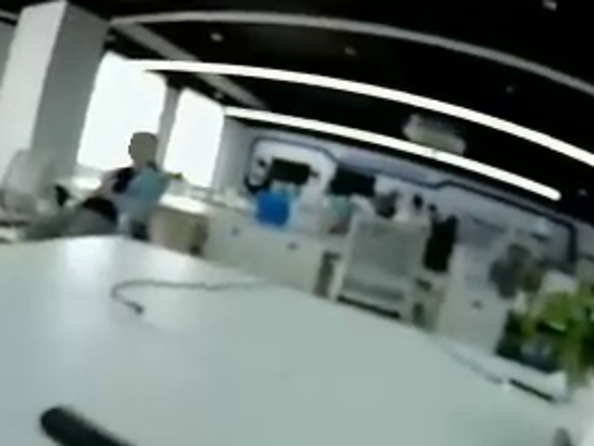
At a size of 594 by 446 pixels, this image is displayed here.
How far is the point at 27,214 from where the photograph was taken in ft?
9.158

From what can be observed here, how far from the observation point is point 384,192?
5472 mm

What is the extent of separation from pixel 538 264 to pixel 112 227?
2.992 meters

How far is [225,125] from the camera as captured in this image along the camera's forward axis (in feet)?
18.522

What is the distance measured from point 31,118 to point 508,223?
17.329ft

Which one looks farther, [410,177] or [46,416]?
[410,177]

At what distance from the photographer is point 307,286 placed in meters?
2.838

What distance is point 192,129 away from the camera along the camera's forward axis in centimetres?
548.9

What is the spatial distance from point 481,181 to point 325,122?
6.699ft

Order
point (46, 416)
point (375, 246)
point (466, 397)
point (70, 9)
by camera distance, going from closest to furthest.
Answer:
1. point (46, 416)
2. point (466, 397)
3. point (375, 246)
4. point (70, 9)

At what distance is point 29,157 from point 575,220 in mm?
6035

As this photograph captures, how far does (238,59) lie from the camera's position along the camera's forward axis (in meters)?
5.206

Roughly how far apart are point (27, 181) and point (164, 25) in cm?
240.5

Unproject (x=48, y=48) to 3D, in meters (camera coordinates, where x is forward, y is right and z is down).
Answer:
(3.528, -2.127, -1.682)

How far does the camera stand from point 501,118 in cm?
461.9

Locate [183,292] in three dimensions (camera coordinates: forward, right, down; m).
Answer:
(0.880, -0.222, 0.135)

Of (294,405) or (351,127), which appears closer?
(294,405)

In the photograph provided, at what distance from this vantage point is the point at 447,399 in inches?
26.08

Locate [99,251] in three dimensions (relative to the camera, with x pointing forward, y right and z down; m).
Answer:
(1.058, -0.483, 0.059)

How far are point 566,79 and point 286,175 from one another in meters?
3.321

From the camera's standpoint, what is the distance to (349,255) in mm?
2710

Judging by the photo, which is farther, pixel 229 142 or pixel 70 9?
pixel 229 142

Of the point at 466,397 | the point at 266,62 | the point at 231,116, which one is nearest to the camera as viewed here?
the point at 466,397
